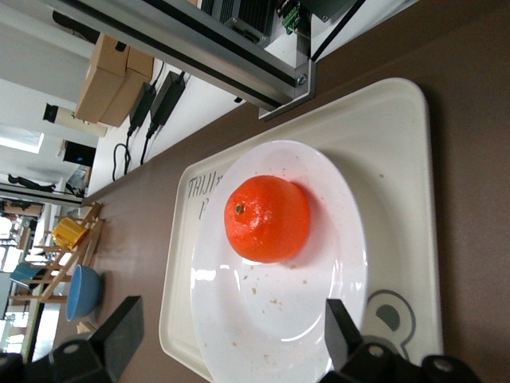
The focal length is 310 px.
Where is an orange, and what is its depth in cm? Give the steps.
Pixel: (267, 219)
Opposite edges: (267, 175), (267, 262)
Size in pixels = 262 - 175 = 87 px
Actual size ≈ 7.2 cm
Distance from the camera = focal length * actual size / size in pixels = 310 * 7.2 / 87 = 25.7 cm
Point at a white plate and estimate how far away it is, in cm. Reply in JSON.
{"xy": [263, 327], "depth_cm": 29.1}
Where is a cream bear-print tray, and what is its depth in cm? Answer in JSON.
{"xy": [398, 152], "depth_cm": 22.3}
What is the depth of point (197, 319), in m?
0.342
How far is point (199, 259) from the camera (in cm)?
37.5
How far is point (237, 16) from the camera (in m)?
0.371
